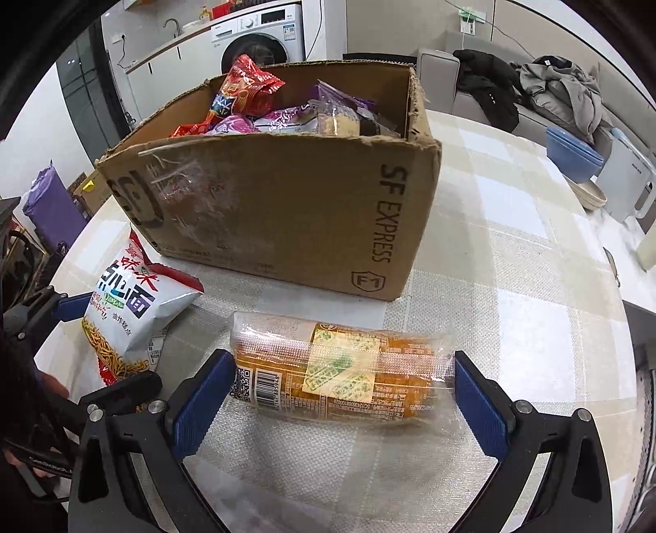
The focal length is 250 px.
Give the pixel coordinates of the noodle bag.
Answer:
(131, 303)

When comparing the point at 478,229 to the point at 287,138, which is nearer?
the point at 287,138

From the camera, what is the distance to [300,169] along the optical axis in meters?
0.08

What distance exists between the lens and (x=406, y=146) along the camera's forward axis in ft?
0.22

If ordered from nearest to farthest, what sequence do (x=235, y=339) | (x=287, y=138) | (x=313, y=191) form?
(x=287, y=138), (x=313, y=191), (x=235, y=339)

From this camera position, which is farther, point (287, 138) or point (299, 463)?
point (299, 463)

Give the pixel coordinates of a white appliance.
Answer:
(623, 185)

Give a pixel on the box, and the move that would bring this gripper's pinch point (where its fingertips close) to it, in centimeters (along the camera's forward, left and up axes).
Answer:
(287, 204), offset (-2.7, 2.3, 7.1)

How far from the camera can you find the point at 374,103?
0.719 ft

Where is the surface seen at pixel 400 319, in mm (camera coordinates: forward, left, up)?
(151, -38, -21)

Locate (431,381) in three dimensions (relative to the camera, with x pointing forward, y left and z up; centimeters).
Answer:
(10.3, -4.2, -4.4)

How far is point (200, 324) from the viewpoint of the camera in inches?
5.95

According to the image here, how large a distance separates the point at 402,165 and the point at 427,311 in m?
0.10

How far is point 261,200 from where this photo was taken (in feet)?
0.34

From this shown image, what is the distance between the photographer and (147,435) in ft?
0.15

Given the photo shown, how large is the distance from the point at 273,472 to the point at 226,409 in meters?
0.04

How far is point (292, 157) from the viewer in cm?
7.9

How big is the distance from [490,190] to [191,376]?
1.060ft

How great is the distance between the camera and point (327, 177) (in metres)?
0.09

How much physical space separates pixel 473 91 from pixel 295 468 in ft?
5.67
